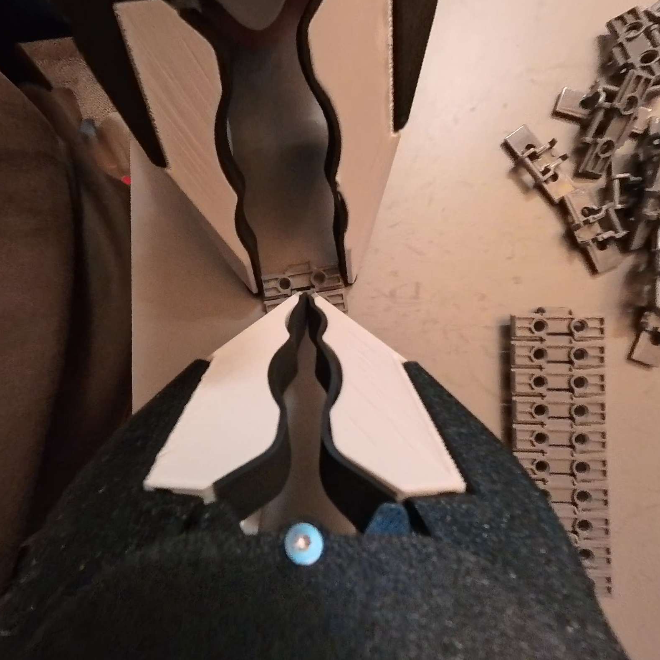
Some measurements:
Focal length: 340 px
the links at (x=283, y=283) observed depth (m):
0.163
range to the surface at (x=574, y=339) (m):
0.152
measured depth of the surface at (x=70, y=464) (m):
0.204
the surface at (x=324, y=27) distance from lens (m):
0.093
